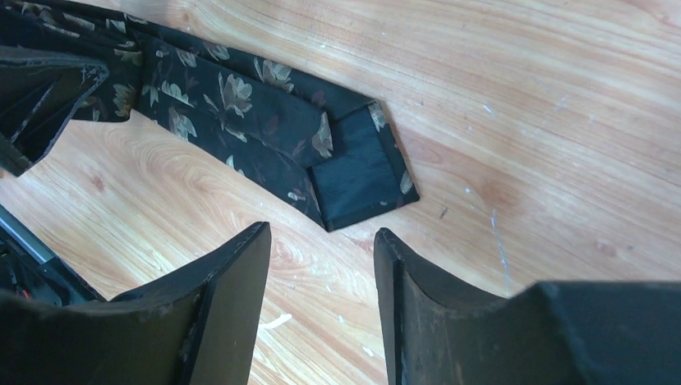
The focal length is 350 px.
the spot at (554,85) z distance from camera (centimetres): 15.4
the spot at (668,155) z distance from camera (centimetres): 14.3
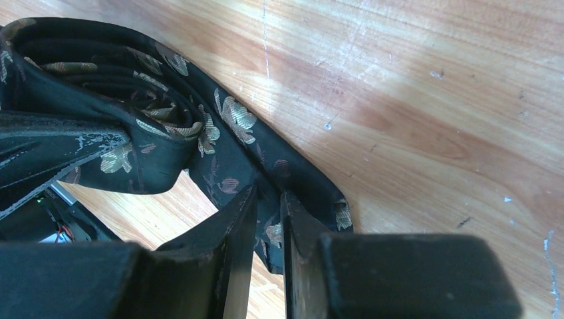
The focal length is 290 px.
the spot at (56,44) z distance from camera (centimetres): 12.4
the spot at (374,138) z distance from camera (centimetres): 11.4
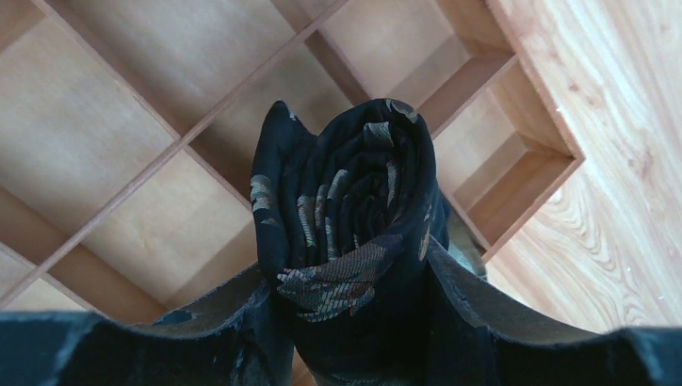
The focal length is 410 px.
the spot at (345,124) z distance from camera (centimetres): 14.3
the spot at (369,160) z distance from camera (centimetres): 13.7
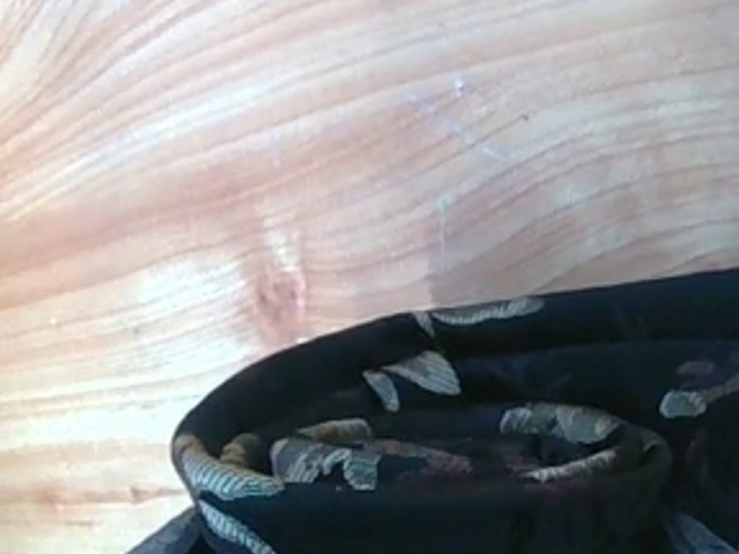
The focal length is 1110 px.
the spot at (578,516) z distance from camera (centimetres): 11.3
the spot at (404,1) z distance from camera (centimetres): 18.8
